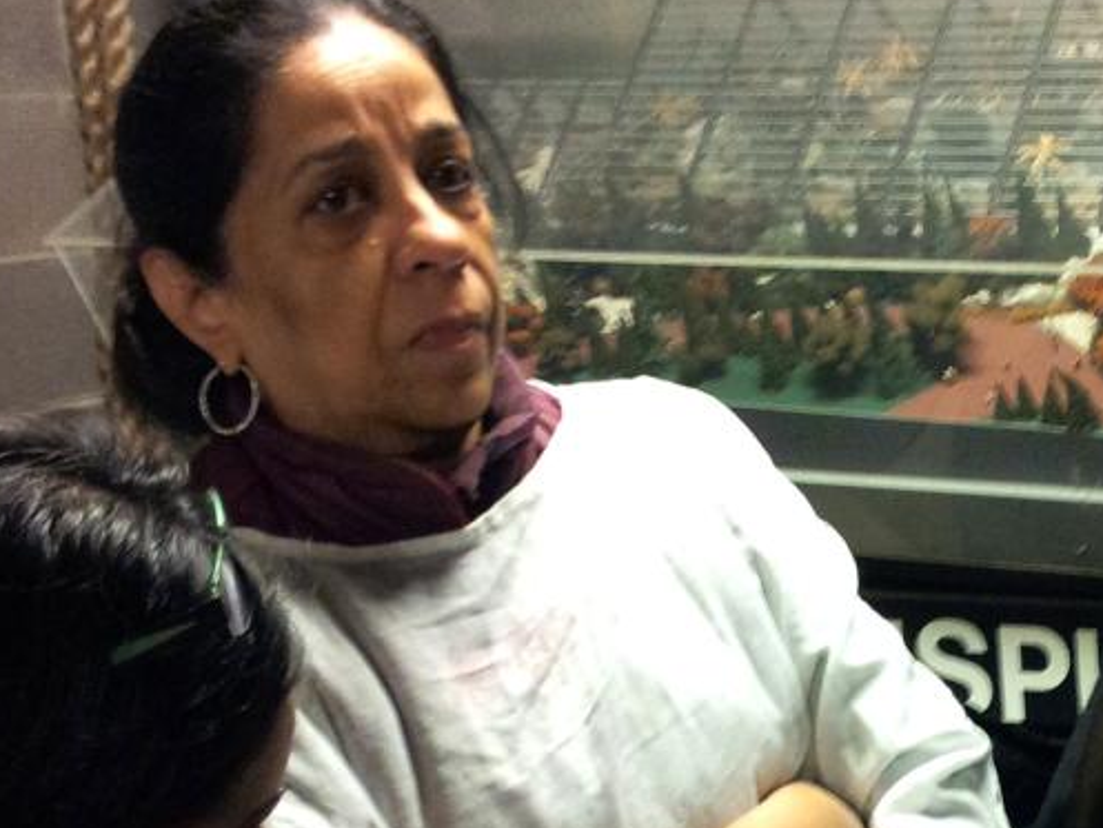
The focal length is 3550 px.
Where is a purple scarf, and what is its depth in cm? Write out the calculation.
Location: (376, 480)
Edge pixels: (203, 491), (547, 449)
Apparent span = √((547 - 203)² + (491 - 449)²) = 347 px
True span ≈ 17.9 cm
Distance from the camera = focal length · true span / apparent span = 3550 · 17.9 / 347 = 183.1 cm
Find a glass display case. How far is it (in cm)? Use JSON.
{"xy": [928, 178], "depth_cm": 287.3}
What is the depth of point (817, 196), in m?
2.929
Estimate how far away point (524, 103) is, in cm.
308.9
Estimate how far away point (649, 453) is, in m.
1.934
